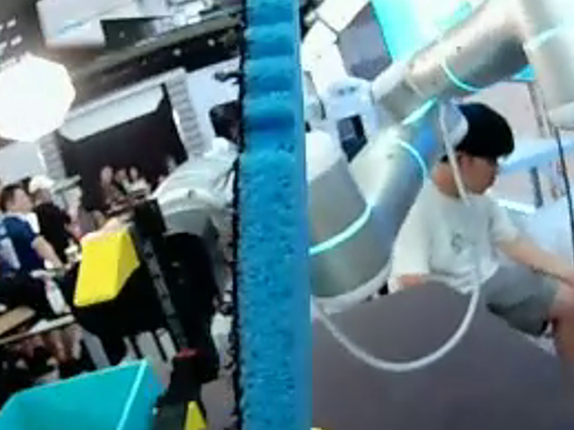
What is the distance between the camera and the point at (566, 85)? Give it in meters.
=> About 0.364m.
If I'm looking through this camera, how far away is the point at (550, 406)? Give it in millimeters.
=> I'd estimate 535mm.
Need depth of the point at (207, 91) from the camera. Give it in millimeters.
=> 6234mm or so.
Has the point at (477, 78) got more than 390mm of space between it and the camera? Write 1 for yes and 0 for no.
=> 1
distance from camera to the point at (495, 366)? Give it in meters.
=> About 0.681m.
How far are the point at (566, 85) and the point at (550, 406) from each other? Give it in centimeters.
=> That's roughly 43.3cm.
